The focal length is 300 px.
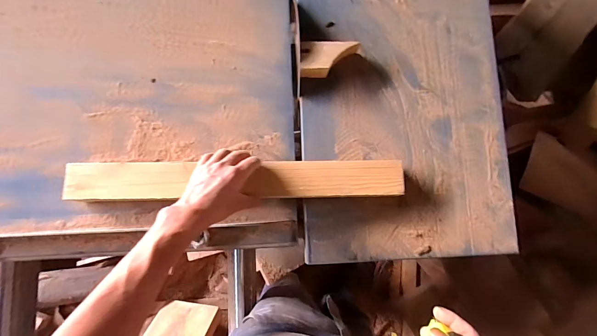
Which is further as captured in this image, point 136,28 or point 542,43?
point 542,43

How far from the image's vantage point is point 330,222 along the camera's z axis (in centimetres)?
55.5

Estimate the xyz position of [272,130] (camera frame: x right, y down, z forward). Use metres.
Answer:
(-0.049, -0.071, 0.569)

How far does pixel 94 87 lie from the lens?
549 millimetres

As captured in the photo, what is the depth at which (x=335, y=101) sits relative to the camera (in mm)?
588

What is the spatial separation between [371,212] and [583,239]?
117.8cm

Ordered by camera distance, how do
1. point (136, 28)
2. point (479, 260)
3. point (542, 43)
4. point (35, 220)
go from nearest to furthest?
point (35, 220) → point (136, 28) → point (542, 43) → point (479, 260)

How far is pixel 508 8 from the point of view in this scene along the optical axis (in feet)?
3.312

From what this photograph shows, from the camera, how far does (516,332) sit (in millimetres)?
900

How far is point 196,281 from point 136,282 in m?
0.918

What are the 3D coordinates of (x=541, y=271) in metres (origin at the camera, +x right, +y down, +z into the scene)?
(0.841, 0.356, 1.053)

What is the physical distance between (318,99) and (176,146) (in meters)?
0.277

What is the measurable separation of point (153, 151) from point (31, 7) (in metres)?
0.360

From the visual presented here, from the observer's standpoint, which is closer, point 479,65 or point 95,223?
point 95,223

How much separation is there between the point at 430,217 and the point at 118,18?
0.698 m

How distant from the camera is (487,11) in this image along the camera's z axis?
0.631 m

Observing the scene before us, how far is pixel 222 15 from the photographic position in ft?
1.944

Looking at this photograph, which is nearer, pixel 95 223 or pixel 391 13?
pixel 95 223

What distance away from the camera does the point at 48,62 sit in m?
0.556

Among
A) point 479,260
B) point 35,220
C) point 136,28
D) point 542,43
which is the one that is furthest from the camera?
point 479,260

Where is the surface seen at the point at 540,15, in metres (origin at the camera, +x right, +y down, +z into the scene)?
(0.685, -0.432, 0.861)

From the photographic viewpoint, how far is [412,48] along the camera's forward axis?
613mm

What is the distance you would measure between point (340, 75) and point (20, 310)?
748 millimetres
